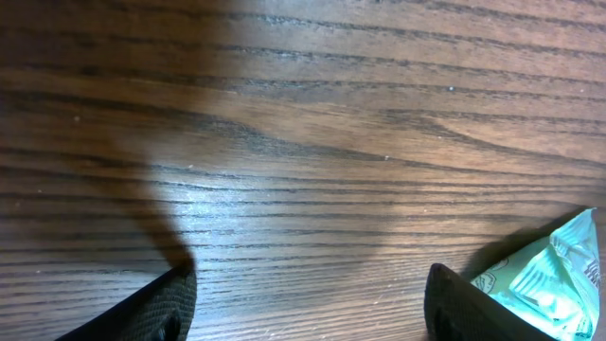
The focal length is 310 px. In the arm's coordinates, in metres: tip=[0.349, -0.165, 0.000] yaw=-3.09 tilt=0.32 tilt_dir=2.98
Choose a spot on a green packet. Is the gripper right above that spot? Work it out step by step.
Green packet: at (542, 282)
Going straight down, the gripper lands at: (290, 251)
Gap right in the picture ≈ 0.115 m
Gap up in the picture ≈ -0.038 m
Picture right, in the arm's axes = (cos(yaw), sin(yaw)) = (cos(-3.09), sin(-3.09)) = (-0.999, -0.052)
Picture up, in the arm's axes = (-sin(yaw), cos(yaw)) = (0.052, -0.999)
Move = gap right × picture right + gap up × picture up = 0.115 × (-0.999, -0.052) + (-0.038) × (0.052, -0.999) = (-0.117, 0.032) m
New position = tip + move = (0.349, -0.165) + (-0.117, 0.032) = (0.232, -0.133) m
Length of the move = √((-0.117)² + 0.032²) = 0.121 m
Lined up (within 0.02 m)? 0.121 ≥ 0.02, so no
